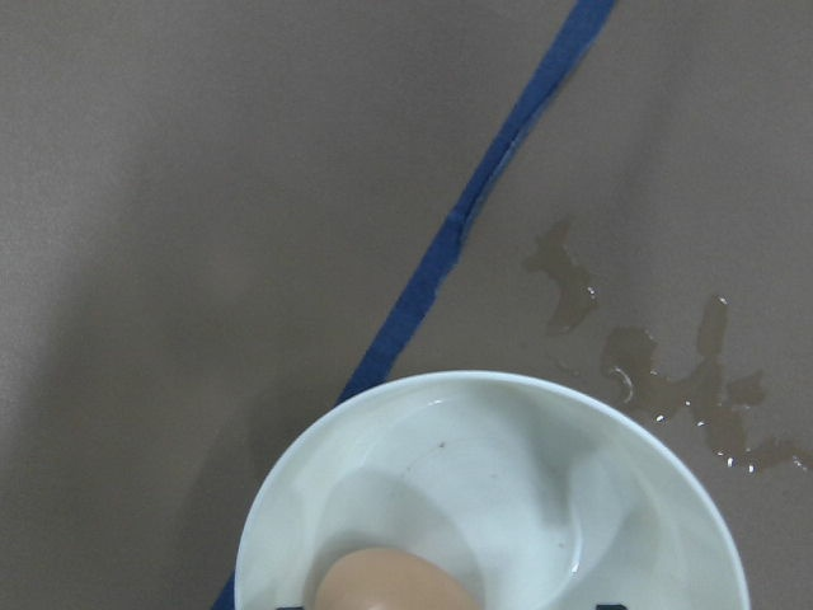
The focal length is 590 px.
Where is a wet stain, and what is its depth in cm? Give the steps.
Pixel: (551, 259)
Edges: (545, 235), (576, 325)
Apparent size = sqrt((576 - 545)**2 + (325 - 235)**2) = 95 px
Physical size ~ 2.8 cm
Distance = focal length * physical size / apparent size = 590 * 2.8 / 95 = 17.4 cm
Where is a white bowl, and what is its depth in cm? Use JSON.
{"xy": [510, 479], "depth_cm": 18.0}
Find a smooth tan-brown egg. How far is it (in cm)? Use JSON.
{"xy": [371, 578], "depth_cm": 16.9}
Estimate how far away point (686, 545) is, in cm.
16.1
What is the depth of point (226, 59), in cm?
18.3
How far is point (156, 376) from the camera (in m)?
0.198
